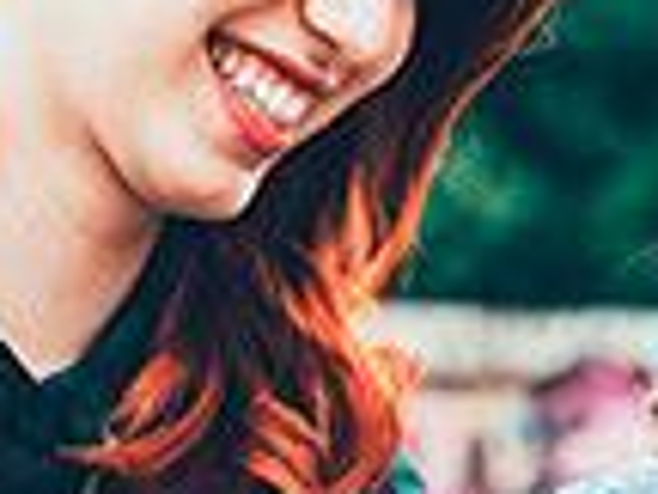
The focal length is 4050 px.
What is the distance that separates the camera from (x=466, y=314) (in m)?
9.99

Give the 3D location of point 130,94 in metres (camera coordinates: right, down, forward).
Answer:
(-0.07, -0.06, 1.49)

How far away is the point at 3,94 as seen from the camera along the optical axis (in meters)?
1.54

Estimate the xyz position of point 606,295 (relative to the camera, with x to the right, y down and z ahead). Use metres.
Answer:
(0.69, 0.12, 10.10)

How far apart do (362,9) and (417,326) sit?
8.47m

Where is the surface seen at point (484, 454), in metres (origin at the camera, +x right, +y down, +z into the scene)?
(0.39, 0.52, 10.07)

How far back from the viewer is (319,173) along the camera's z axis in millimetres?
1632

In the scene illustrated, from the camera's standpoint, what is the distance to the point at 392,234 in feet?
5.44

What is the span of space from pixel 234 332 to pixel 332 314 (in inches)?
2.0

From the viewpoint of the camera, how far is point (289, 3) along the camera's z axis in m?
1.48

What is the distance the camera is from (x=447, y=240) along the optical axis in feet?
31.8

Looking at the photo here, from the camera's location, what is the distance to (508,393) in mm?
10066

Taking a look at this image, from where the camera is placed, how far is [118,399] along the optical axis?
60.5 inches

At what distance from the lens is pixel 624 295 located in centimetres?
1016
